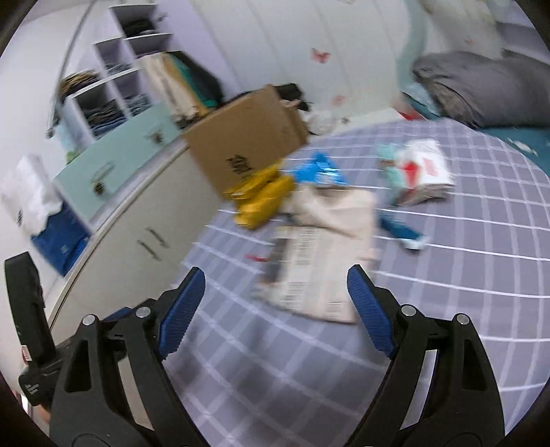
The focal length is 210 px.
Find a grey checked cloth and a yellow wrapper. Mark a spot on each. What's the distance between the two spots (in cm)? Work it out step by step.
Grey checked cloth: pixel (258, 374), depth ≈ 13.4 cm
Yellow wrapper: pixel (264, 205), depth ≈ 26.8 cm
Difference in the image plane ≈ 14.0 cm
Depth difference = 26.8 - 13.4 = 13.4 cm
Distance = √(difference in the image plane² + depth difference²) = √(14.0² + 13.4²) = 19.4 cm
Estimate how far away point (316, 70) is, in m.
1.188
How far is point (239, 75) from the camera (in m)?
1.299
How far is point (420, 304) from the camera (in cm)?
12.2
